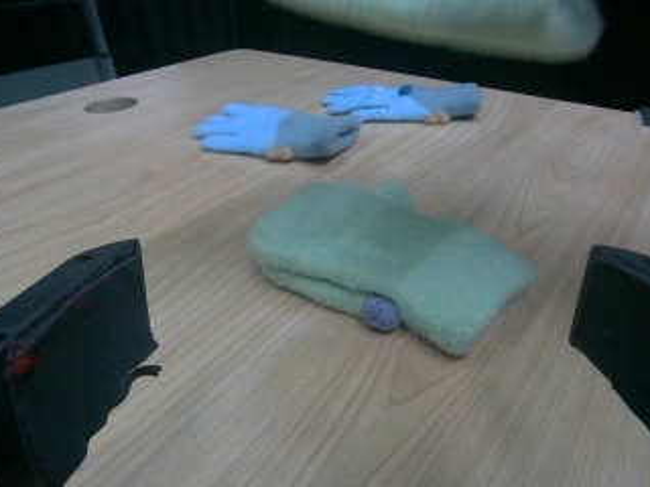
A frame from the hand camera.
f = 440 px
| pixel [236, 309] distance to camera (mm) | 188 |
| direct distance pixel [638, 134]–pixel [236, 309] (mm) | 342 |
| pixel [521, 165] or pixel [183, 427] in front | pixel [183, 427] |
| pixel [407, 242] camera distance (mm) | 190 |
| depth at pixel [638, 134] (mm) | 344 |
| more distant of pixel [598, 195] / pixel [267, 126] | pixel [267, 126] |
